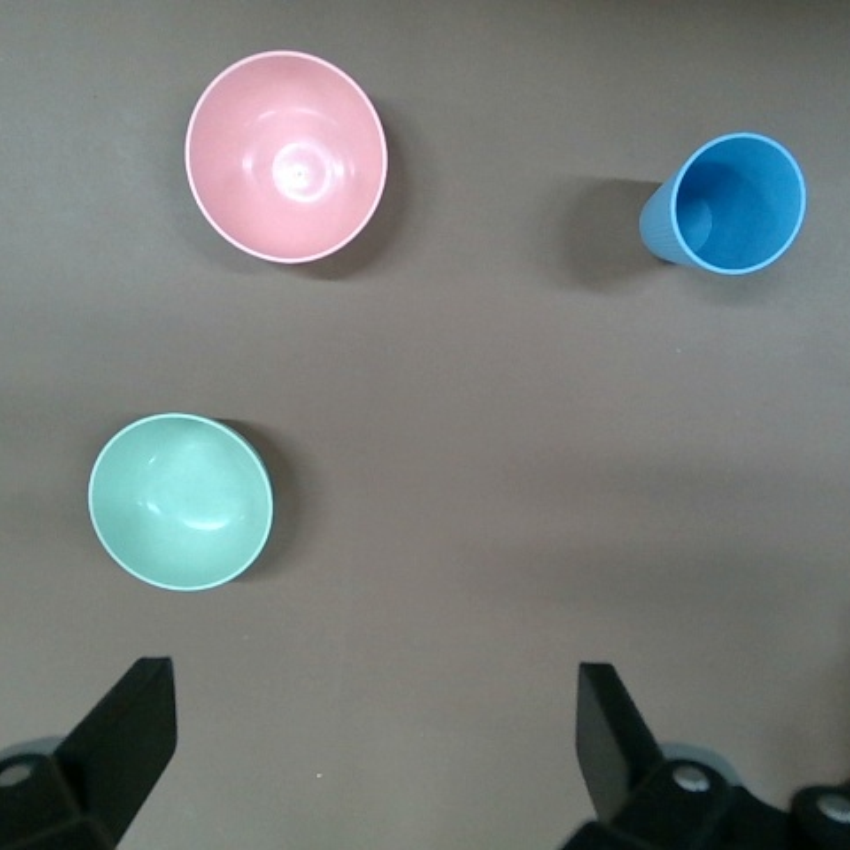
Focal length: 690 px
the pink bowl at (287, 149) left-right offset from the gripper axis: left by 9 centimetres
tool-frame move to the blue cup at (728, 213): right by 23 centimetres; up by 17 centimetres; forward by 34 centimetres
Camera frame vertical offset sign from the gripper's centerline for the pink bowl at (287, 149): up
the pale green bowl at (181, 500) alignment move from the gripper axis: left by 18 centimetres; down by 4 centimetres
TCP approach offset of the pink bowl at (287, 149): 36 centimetres
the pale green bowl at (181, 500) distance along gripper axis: 38 centimetres
